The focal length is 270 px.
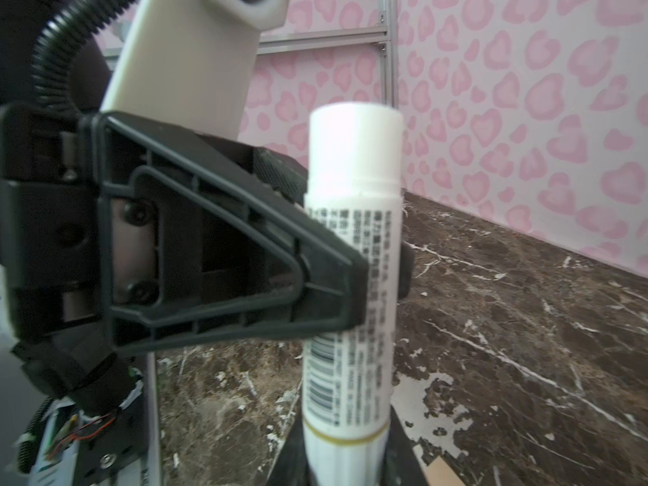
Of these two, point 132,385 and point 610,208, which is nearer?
point 132,385

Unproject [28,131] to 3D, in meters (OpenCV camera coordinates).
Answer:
(-0.078, -0.028, 0.079)

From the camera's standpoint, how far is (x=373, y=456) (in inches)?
2.61

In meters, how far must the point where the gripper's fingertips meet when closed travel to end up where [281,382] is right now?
0.314

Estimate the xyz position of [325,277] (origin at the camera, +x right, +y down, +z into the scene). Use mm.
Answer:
(1, 7, 57)

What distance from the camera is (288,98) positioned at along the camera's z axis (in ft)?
2.231

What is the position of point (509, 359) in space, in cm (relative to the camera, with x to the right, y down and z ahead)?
(24.3, 14.3, 33.9)

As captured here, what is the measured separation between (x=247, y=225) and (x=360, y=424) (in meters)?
0.051

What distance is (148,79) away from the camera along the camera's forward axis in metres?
0.101

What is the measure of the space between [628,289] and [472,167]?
1.213ft

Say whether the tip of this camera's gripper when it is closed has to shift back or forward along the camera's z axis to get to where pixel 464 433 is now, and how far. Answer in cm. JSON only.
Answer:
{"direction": "forward", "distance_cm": 18.9}

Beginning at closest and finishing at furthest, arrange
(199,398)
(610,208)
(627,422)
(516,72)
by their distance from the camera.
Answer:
(627,422), (199,398), (610,208), (516,72)

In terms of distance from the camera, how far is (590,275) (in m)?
0.427

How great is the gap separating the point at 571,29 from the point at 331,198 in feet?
2.074

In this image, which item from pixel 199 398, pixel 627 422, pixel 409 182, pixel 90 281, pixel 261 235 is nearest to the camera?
pixel 261 235

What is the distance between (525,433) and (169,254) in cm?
36.9

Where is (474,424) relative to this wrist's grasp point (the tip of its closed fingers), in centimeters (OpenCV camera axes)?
(16.1, 13.7, 19.4)

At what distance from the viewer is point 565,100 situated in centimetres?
45.3

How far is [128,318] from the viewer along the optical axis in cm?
8.1

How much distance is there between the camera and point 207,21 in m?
0.100

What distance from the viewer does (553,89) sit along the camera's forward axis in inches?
18.26

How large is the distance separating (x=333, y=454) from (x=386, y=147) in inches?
2.69

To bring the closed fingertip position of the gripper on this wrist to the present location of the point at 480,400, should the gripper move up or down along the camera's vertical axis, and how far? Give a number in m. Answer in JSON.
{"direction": "down", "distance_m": 0.122}

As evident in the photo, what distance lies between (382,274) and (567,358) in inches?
16.50

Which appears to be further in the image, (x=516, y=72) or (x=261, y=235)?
(x=516, y=72)

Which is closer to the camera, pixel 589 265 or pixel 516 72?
pixel 589 265

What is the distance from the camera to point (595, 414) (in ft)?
0.890
